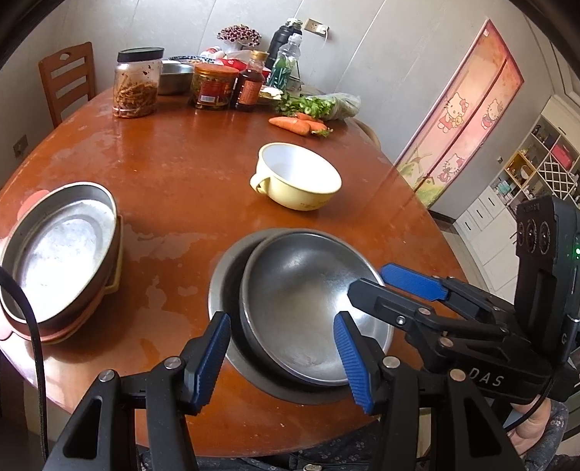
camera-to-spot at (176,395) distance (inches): 2.2
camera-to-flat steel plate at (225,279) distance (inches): 5.8
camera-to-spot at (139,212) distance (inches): 8.4
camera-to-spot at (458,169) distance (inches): 71.9
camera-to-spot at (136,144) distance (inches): 11.2
